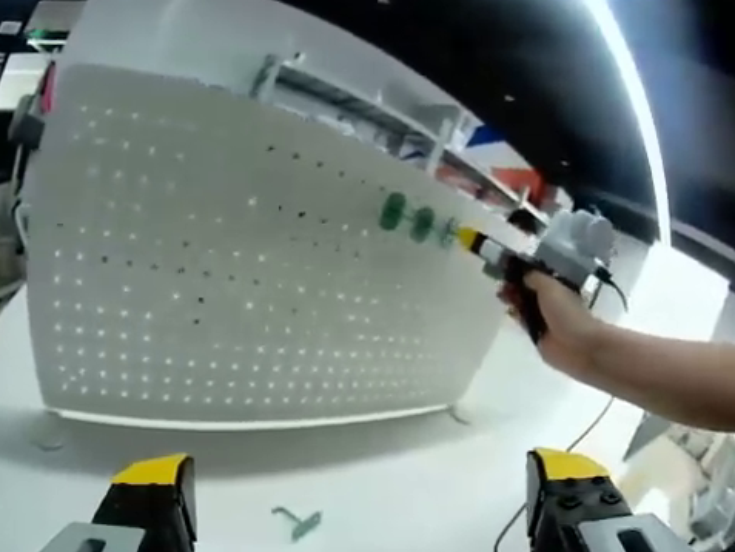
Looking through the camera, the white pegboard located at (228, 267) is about 29 cm away.
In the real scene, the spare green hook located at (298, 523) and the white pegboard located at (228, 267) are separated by 27 cm, point to point.
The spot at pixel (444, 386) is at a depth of 57 cm.
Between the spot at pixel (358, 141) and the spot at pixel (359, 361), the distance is 28 cm.
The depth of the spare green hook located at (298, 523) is 26 cm.
